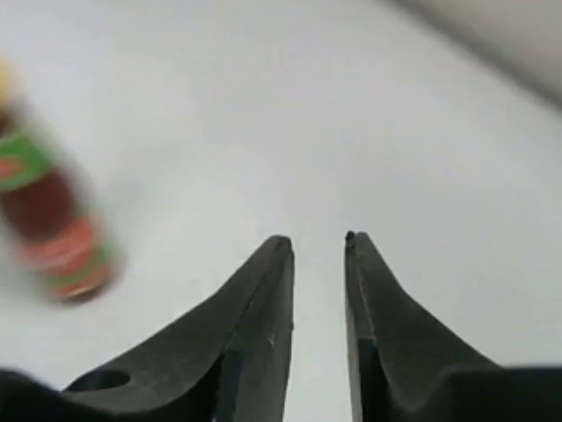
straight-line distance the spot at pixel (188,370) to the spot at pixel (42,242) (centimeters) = 35.1
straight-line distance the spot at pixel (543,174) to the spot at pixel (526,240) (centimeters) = 6.3
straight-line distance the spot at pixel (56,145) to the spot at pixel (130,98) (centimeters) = 7.0
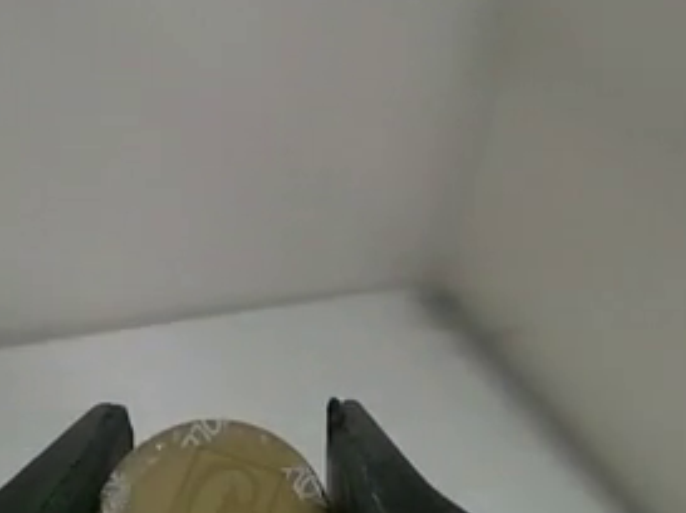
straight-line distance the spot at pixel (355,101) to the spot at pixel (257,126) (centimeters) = 8.5
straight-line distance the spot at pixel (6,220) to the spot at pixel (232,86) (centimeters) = 19.5
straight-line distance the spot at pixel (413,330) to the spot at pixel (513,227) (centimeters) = 12.4
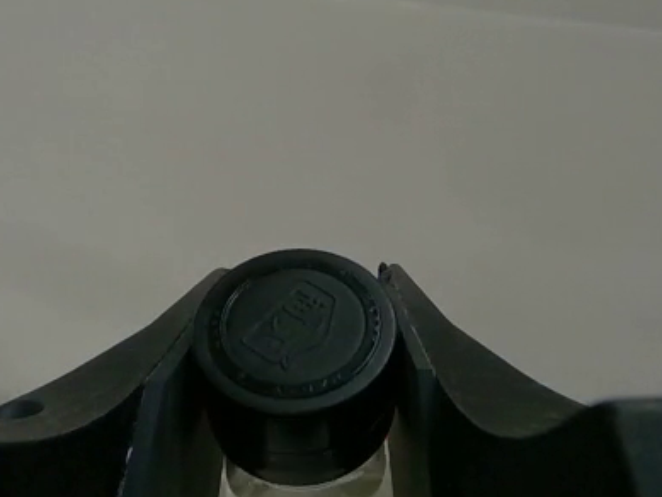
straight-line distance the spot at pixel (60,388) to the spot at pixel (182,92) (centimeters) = 47.1
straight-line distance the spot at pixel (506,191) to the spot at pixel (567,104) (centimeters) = 6.7
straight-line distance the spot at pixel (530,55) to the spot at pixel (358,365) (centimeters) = 34.3
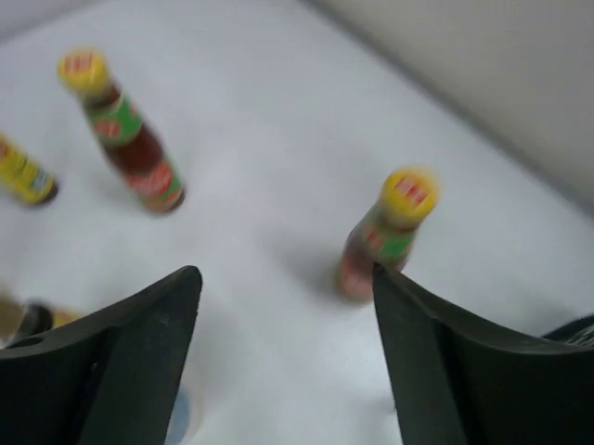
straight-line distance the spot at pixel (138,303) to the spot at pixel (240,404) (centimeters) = 26.8
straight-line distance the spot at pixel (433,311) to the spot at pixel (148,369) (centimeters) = 8.0
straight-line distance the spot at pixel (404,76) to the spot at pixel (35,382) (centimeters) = 53.3
